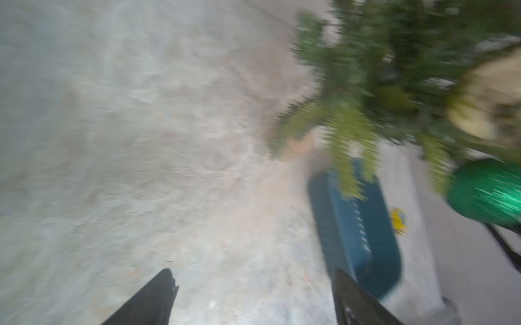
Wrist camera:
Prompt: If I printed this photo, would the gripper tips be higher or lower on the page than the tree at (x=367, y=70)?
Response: Lower.

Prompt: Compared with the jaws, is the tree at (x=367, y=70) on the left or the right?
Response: Right.

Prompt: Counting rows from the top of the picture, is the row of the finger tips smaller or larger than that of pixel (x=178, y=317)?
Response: Smaller.

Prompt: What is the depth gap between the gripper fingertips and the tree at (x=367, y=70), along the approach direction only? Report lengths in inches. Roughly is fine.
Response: 5 in.

